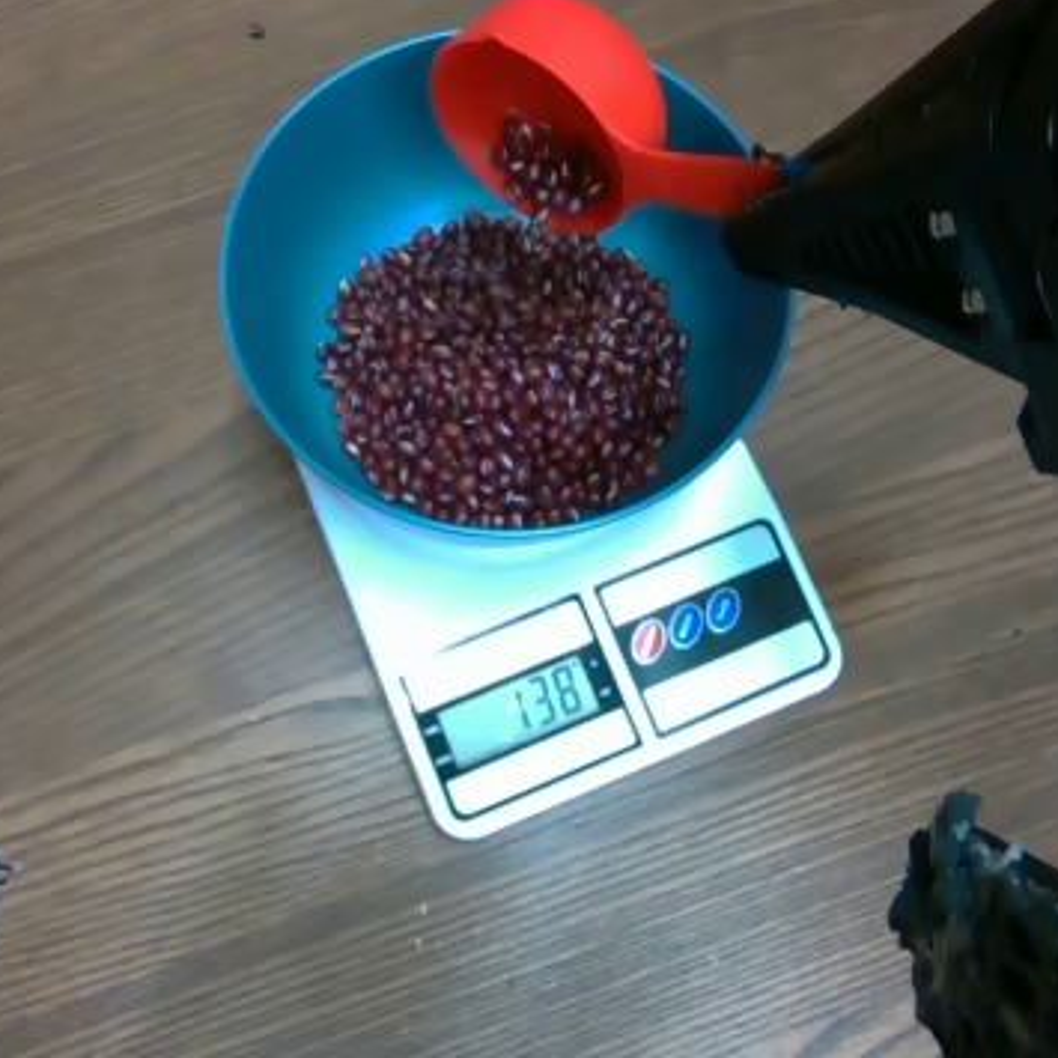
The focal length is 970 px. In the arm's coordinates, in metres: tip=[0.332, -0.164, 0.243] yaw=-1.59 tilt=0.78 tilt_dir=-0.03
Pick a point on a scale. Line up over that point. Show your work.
Scale: pixel (585, 651)
Spot straight below the gripper: (446, 852)
Offset right in the image ≈ 0.046 m
Offset up in the image ≈ 0.066 m
Image right, in the arm's axes = (cos(yaw), sin(yaw)) = (cos(-1.59), sin(-1.59)) = (-0.019, -1.000)
Image up, in the arm's axes = (-sin(yaw), cos(yaw)) = (1.000, -0.019)
Move = offset right × image right + offset up × image up = 0.046 × (-0.019, -1.000) + 0.066 × (1.000, -0.019) = (0.065, -0.047) m
Goal = tip + move = (0.332, -0.164) + (0.065, -0.047) = (0.397, -0.211) m
Distance to move = √(0.065² + (-0.047)²) = 0.080 m
Lined up before the move (within 0.02 m)? 0.080 ≥ 0.02, so no
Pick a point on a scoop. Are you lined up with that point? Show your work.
Scoop: pixel (546, 61)
Spot straight below the gripper: (446, 852)
Offset right in the image ≈ 0.021 m
Offset up in the image ≈ 0.178 m
Image right, in the arm's axes = (cos(yaw), sin(yaw)) = (cos(-1.59), sin(-1.59)) = (-0.019, -1.000)
Image up, in the arm's axes = (-sin(yaw), cos(yaw)) = (1.000, -0.019)
Move = offset right × image right + offset up × image up = 0.021 × (-0.019, -1.000) + 0.178 × (1.000, -0.019) = (0.178, -0.024) m
Goal = tip + move = (0.332, -0.164) + (0.178, -0.024) = (0.510, -0.188) m
Distance to move = √(0.178² + (-0.024)²) = 0.180 m
Lined up (within 0.02 m)? 0.180 ≥ 0.02, so no
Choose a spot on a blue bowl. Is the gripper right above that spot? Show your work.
Blue bowl: pixel (353, 177)
Spot straight below the gripper: (446, 852)
Offset right in the image ≈ -0.035 m
Offset up in the image ≈ 0.214 m
Image right, in the arm's axes = (cos(yaw), sin(yaw)) = (cos(-1.59), sin(-1.59)) = (-0.019, -1.000)
Image up, in the arm's axes = (-sin(yaw), cos(yaw)) = (1.000, -0.019)
Move = offset right × image right + offset up × image up = -0.035 × (-0.019, -1.000) + 0.214 × (1.000, -0.019) = (0.215, 0.031) m
Goal = tip + move = (0.332, -0.164) + (0.215, 0.031) = (0.547, -0.133) m
Distance to move = √(0.215² + 0.031²) = 0.217 m
Lined up (within 0.02 m)? 0.217 ≥ 0.02, so no
